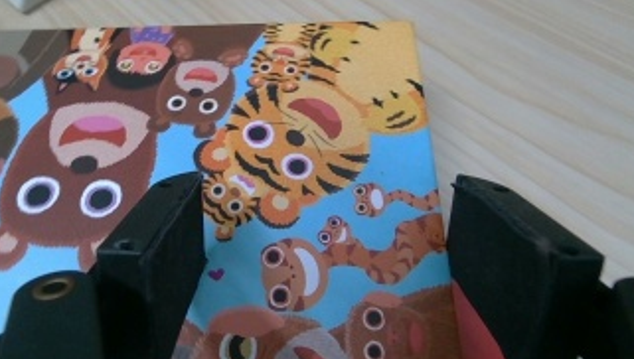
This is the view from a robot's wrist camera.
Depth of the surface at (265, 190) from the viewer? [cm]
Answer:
9.9 centimeters, roughly.
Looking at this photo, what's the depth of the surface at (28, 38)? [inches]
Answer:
The surface at (28, 38) sits about 5.5 inches away.
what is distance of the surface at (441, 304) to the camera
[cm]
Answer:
9.0 centimeters or so.
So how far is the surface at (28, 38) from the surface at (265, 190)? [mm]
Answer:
109 millimeters or so.
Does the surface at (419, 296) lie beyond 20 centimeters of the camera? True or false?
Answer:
false
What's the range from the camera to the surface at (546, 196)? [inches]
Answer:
The surface at (546, 196) sits about 5.9 inches away.
